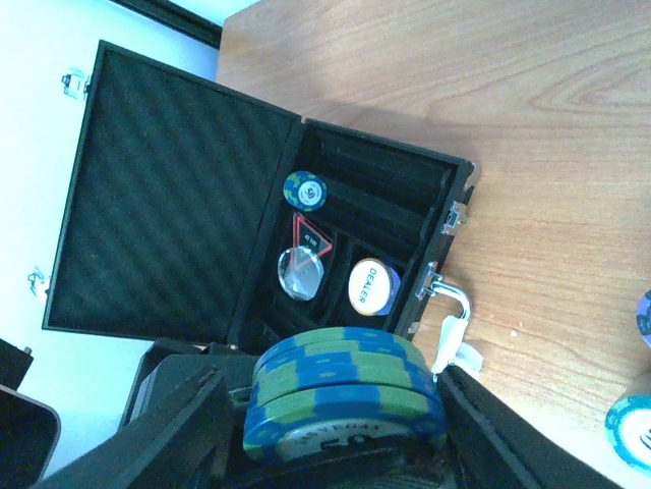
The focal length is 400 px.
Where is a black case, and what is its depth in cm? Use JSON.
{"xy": [177, 224], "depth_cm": 43.4}
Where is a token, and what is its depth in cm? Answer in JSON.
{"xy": [310, 422], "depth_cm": 7.1}
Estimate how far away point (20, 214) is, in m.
0.545
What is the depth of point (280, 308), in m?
0.473
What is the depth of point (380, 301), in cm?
36.0
